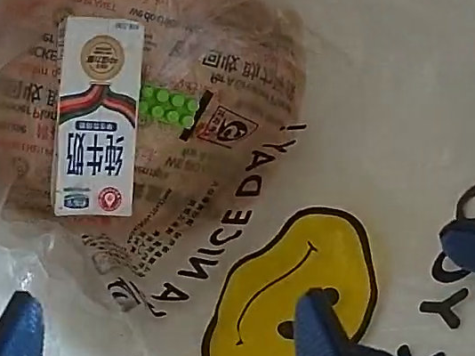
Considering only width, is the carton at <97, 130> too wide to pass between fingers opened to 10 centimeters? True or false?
false

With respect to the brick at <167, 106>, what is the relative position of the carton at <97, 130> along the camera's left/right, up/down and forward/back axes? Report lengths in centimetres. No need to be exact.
4 centimeters left, 2 centimeters down, 4 centimeters back

